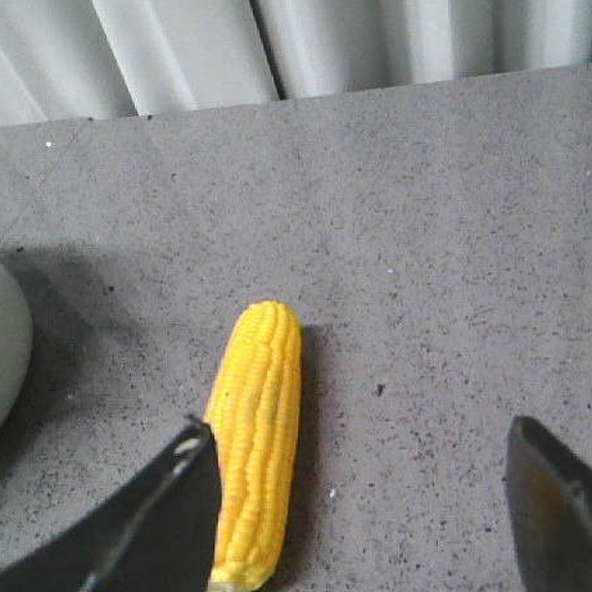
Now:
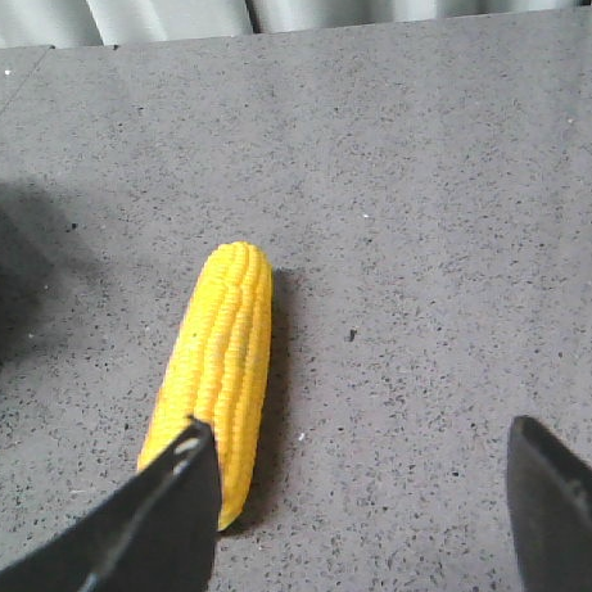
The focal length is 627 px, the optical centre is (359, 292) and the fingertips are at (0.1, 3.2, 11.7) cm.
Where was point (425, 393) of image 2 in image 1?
[454, 447]
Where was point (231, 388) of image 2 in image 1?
[263, 446]
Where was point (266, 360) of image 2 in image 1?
[296, 417]
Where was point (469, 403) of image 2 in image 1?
[499, 457]
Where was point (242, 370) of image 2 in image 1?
[273, 428]
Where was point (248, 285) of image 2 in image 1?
[278, 344]
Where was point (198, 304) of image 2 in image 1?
[230, 364]
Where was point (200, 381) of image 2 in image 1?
[232, 440]
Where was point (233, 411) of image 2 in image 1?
[265, 469]
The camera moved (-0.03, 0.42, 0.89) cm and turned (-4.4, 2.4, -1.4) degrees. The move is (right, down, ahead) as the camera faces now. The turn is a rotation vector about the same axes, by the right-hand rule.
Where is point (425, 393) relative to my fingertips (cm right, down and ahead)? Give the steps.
Same point in image 1: (454, 447)
Lens distortion: small
Without the rotation = (454, 447) rotated by (4.4, -2.4, 1.4) degrees = (423, 398)
Parallax in y = 398 - 393 = 5 px, too small to triangulate
Depth by eye ≈ 32.4 cm
Right of the camera = (x - centre x) × depth / focal length = (425 - 359) × 32.4 / 627 = 3.4 cm
Down from the camera = (y - centre y) × depth / focal length = (393 - 292) × 32.4 / 627 = 5.2 cm
From the fingertips = (right, down, depth) - fingertips = (3.4, 5.2, 32.4) - (0.1, 3.2, 11.7) = (3.3, 2.0, 20.7) cm
Between the fingers? no
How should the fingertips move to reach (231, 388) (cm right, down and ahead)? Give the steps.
Same point in image 1: (263, 446)
Lens distortion: small
Without the rotation = (263, 446) rotated by (4.4, -2.4, 1.4) degrees = (235, 394)
Parallax in y = 394 - 388 = 6 px, too small to triangulate
Depth by eye ≈ 28.8 cm
Right of the camera = (x - centre x) × depth / focal length = (231 - 359) × 28.8 / 627 = -5.9 cm
Down from the camera = (y - centre y) × depth / focal length = (388 - 292) × 28.8 / 627 = 4.4 cm
From the fingertips = (right, down, depth) - fingertips = (-5.9, 4.4, 28.8) - (0.1, 3.2, 11.7) = (-6.0, 1.2, 17.1) cm
Between the fingers? no
